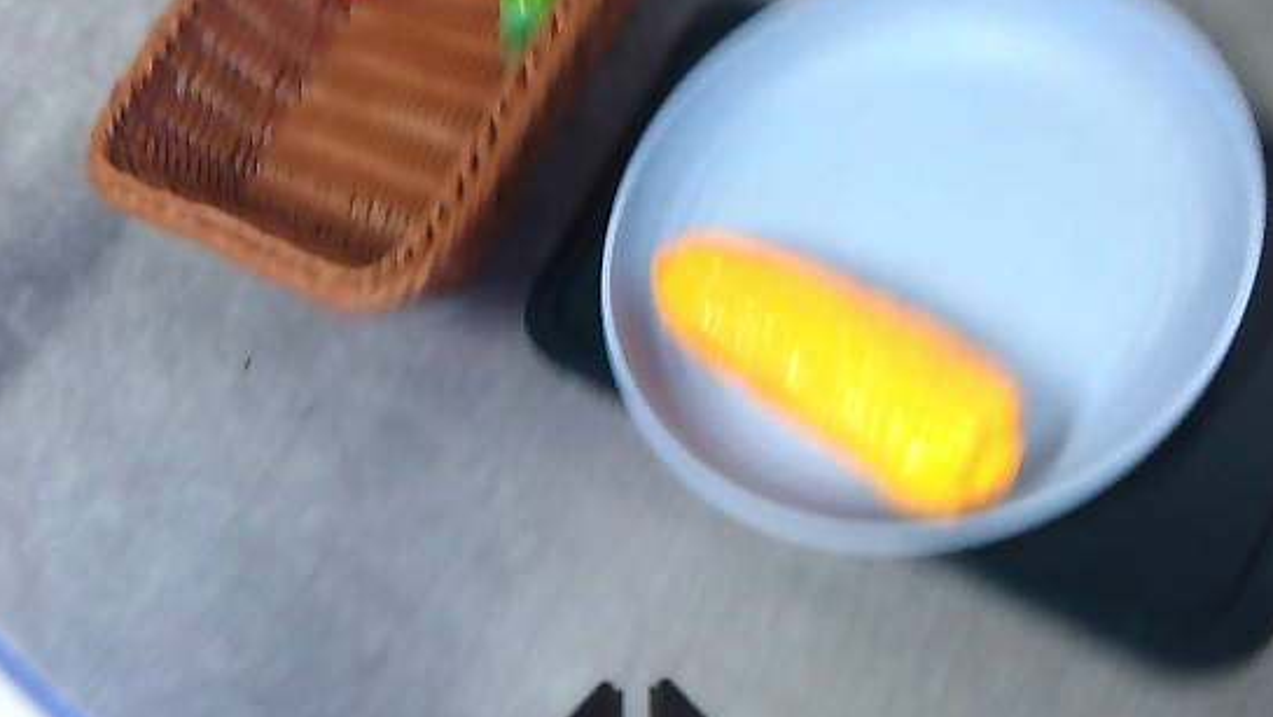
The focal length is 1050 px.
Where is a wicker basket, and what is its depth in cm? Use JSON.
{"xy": [309, 136], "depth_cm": 47.6}
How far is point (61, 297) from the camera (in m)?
0.512
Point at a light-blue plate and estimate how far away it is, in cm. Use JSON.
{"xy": [986, 113], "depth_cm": 36.3}
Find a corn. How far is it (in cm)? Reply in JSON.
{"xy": [839, 367], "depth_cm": 30.4}
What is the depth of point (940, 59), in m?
0.371
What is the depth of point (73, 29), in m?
0.587
